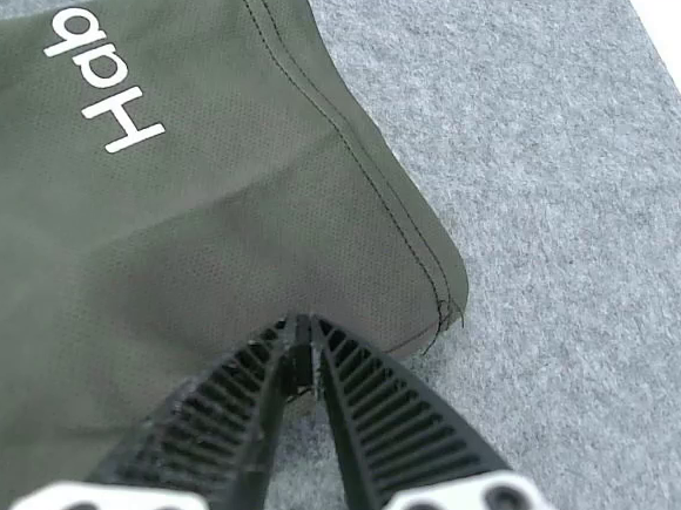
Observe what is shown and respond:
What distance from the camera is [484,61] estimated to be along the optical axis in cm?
27.7

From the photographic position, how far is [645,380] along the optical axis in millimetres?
236

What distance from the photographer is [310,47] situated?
0.204 m

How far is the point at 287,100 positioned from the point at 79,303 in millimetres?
99

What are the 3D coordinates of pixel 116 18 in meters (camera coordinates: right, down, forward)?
(-0.074, -0.079, 0.179)

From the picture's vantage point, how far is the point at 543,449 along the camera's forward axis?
20.5cm

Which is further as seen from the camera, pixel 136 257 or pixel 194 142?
pixel 194 142

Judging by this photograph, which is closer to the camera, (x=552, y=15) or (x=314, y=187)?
(x=314, y=187)

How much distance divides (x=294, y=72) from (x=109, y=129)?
69 millimetres

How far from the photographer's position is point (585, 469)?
0.683 feet

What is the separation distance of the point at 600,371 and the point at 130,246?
195mm

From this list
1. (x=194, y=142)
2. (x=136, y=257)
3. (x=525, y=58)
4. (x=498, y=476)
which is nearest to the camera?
(x=498, y=476)

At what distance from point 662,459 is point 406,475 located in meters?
0.194

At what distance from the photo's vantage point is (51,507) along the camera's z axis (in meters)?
0.073

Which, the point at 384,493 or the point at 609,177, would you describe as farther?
the point at 609,177

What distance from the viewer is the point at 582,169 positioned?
27.4cm

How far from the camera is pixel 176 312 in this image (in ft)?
0.475

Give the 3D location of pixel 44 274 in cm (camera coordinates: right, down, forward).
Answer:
(-7.8, 0.5, 14.1)

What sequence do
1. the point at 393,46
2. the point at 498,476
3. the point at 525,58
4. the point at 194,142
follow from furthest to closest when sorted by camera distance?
the point at 525,58 → the point at 393,46 → the point at 194,142 → the point at 498,476

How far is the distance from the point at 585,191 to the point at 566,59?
0.088 m

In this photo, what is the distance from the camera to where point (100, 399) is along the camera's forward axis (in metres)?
0.129

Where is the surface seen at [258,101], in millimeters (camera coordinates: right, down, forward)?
(-29, -54, 188)

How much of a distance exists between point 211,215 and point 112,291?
0.122 feet
